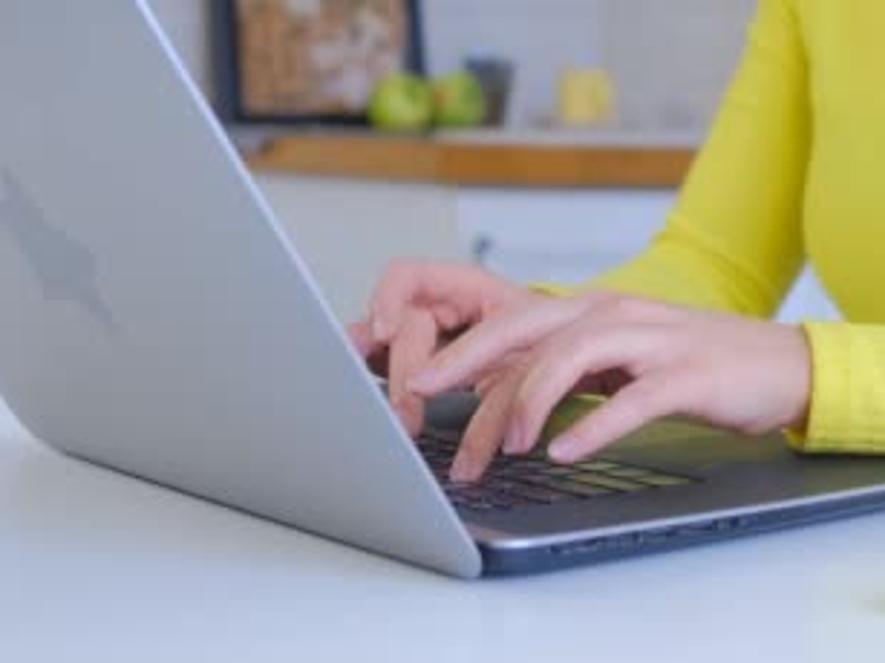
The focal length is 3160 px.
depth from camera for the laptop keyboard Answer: around 118.3 cm
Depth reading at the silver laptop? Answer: around 107.4 cm
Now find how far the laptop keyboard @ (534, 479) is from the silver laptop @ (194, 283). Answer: around 17.6 cm
